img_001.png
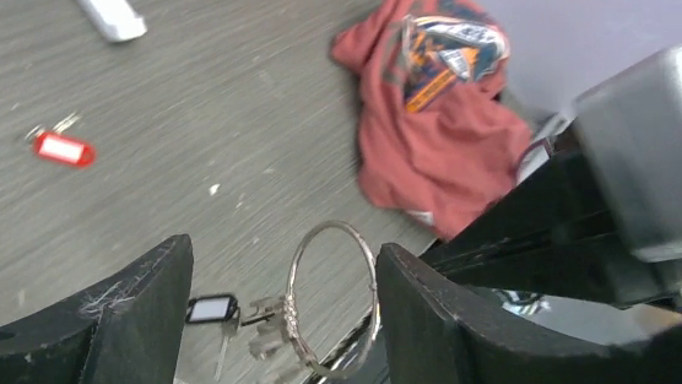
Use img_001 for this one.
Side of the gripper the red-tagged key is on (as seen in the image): left
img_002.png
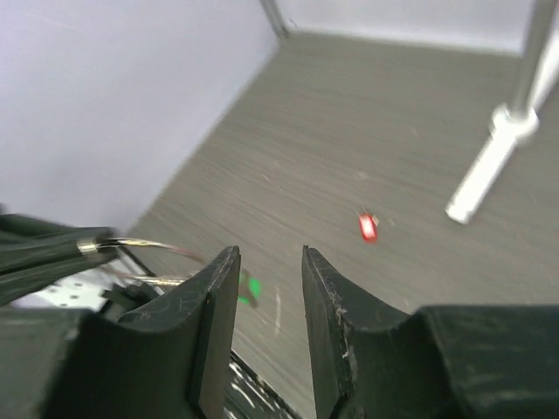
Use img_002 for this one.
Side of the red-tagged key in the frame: right.
